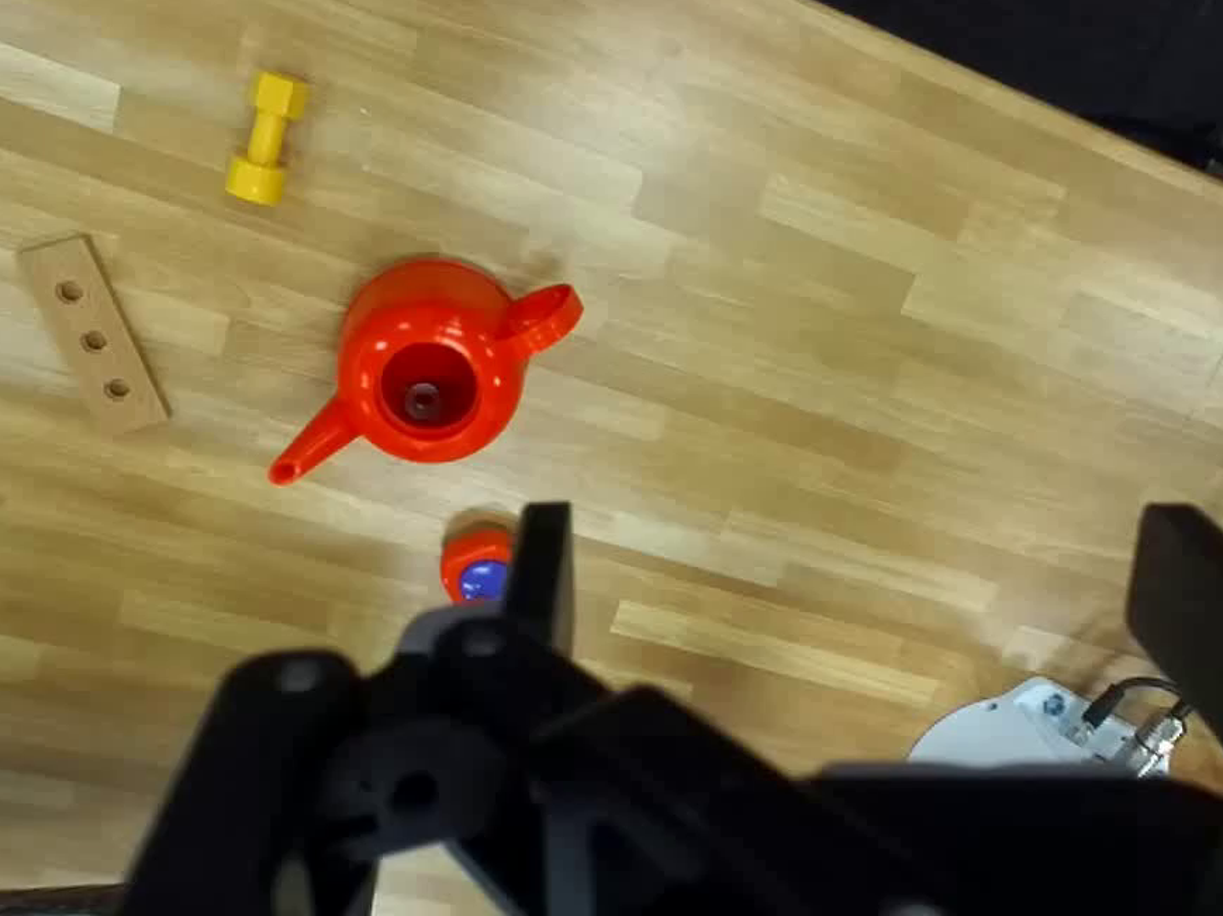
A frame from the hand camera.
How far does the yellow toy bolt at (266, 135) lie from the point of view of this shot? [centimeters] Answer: about 54.7 cm
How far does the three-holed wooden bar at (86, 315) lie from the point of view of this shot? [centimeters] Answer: about 58.4 cm
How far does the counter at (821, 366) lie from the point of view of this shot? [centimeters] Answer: about 66.8 cm
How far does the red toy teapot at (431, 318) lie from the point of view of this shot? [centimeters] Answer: about 54.1 cm
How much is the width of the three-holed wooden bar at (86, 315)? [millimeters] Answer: about 44 mm
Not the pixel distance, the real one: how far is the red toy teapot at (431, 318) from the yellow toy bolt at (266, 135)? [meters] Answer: about 0.132 m
